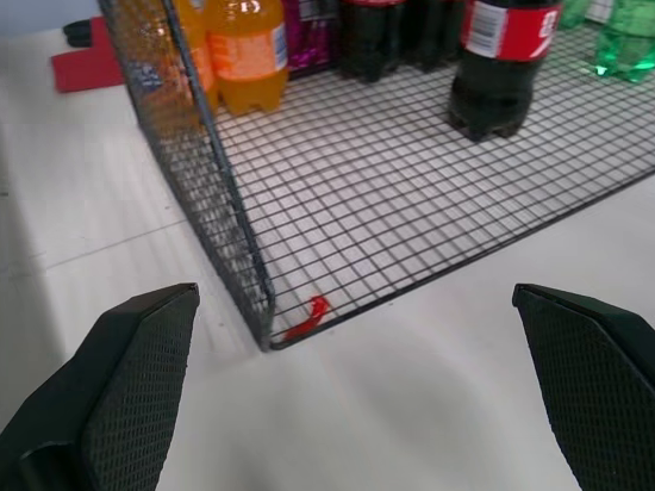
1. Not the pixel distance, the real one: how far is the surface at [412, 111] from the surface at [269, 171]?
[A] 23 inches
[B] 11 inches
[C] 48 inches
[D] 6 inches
D
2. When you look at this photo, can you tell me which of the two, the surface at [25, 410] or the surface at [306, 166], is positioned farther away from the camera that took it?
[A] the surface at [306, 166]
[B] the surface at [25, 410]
A
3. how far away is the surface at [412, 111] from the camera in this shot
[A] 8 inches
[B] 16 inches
B
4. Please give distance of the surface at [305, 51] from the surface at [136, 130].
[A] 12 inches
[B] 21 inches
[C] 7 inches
C
